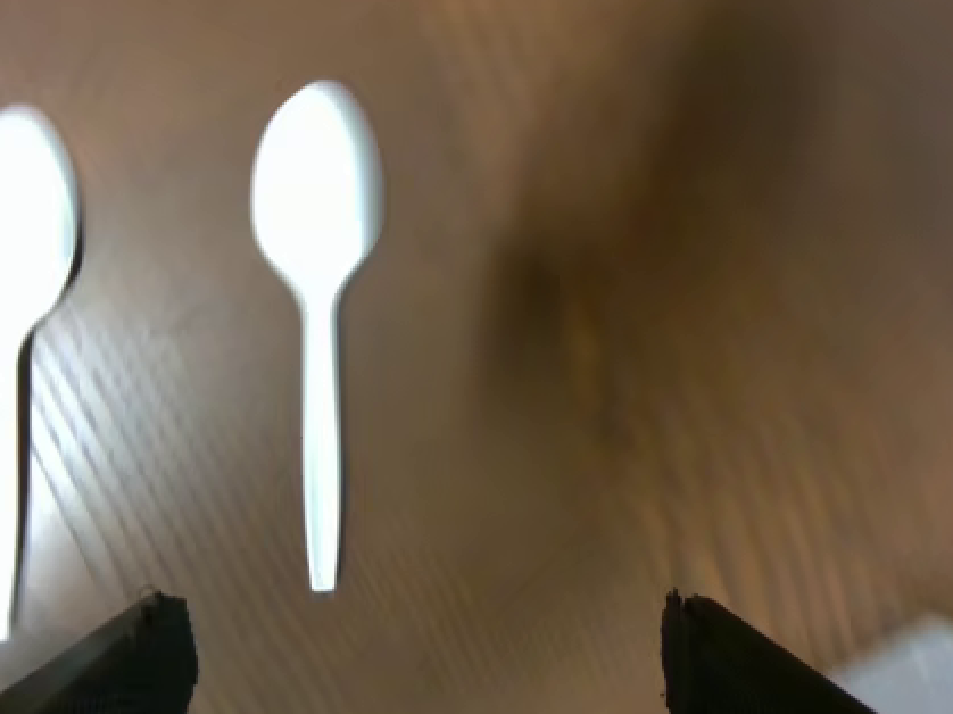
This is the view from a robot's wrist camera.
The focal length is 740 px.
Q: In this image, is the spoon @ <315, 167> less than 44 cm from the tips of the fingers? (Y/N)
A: Y
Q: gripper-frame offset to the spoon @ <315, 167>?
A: 34 mm to the left, 28 mm up, 174 mm forward
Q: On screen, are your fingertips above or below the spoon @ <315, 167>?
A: below
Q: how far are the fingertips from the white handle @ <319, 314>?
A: 165 mm
